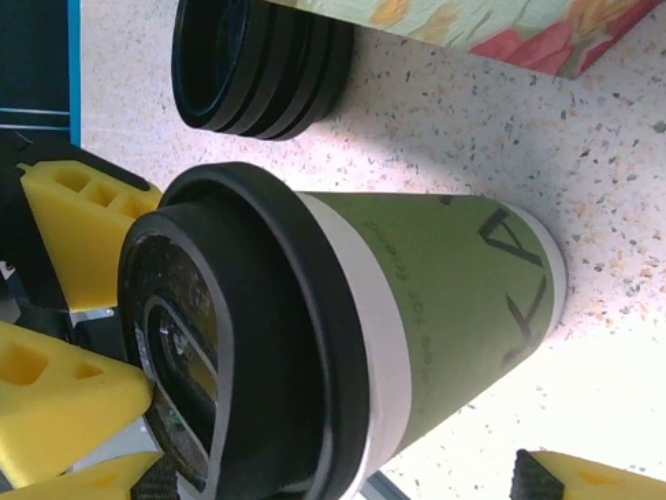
Find the depth of point (405, 26).
[1] 12.4cm [2] 8.6cm
Answer:
[1] 12.4cm
what depth is point (235, 406) at
[1] 6.1cm [2] 9.4cm [3] 3.9cm [4] 14.6cm
Answer:
[2] 9.4cm
depth check: point (560, 238) beyond point (350, 369)?
[1] Yes [2] No
Answer:
[1] Yes
Point (250, 331) vs point (539, 134), which is nearer the lens?
[1] point (250, 331) [2] point (539, 134)
Answer:
[1] point (250, 331)
How far into the scene is point (534, 82), counting from the camera?
[1] 12.5cm [2] 18.9cm [3] 8.3cm
Answer:
[2] 18.9cm
